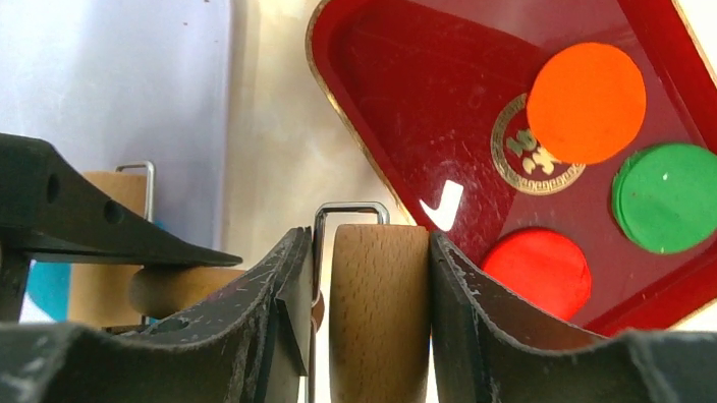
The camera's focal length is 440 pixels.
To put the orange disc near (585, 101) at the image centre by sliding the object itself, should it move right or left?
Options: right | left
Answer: left
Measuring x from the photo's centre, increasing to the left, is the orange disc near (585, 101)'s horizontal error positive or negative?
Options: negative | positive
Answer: negative
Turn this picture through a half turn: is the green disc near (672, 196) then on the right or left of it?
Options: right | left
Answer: left
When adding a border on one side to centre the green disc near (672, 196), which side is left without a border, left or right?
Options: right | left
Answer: left
